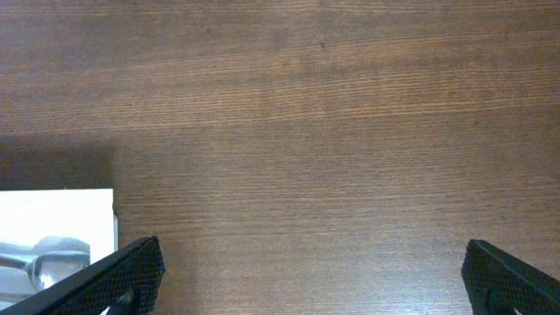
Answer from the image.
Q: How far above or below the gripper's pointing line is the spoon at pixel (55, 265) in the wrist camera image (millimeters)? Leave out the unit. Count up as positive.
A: -149
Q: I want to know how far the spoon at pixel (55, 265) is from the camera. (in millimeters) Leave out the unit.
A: 281
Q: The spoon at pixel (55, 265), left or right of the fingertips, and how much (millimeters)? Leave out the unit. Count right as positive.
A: -229
